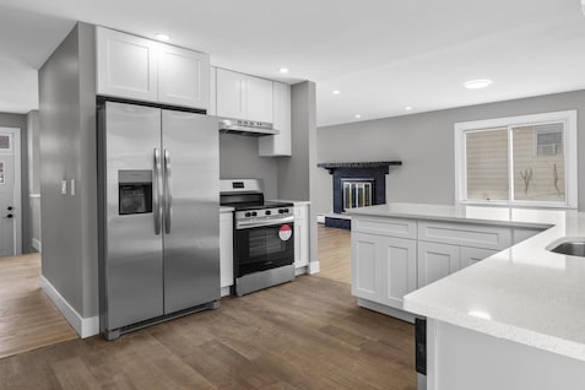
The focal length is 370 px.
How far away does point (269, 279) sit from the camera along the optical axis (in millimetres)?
4051

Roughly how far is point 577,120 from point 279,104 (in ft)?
13.6

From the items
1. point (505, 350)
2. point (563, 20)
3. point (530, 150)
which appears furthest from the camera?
point (530, 150)

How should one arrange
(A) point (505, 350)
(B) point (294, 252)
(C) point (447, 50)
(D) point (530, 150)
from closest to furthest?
(A) point (505, 350), (C) point (447, 50), (B) point (294, 252), (D) point (530, 150)

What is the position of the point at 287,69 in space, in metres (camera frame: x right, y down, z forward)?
(-0.04, -1.37, 4.01)

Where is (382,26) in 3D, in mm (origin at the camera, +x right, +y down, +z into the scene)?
(719, -1352, 2853)

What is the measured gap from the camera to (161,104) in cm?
336

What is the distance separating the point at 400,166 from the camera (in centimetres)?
714

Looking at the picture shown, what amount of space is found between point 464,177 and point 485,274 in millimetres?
5761

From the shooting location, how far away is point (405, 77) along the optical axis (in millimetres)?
4355

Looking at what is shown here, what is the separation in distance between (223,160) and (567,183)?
477 centimetres

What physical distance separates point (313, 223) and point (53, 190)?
2.64 metres

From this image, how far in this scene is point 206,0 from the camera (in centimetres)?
251

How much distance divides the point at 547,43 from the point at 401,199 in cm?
433

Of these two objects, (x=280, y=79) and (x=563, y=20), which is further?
(x=280, y=79)

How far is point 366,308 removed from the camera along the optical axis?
327cm

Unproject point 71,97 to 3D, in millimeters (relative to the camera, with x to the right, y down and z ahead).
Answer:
(-1760, -794, 3155)

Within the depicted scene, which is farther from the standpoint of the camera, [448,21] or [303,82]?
[303,82]

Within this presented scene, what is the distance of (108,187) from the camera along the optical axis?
9.52 feet

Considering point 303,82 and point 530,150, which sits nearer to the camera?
point 303,82

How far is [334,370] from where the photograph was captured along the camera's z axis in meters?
2.31

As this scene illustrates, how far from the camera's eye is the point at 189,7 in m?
2.62

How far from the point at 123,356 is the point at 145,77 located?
2.12 metres
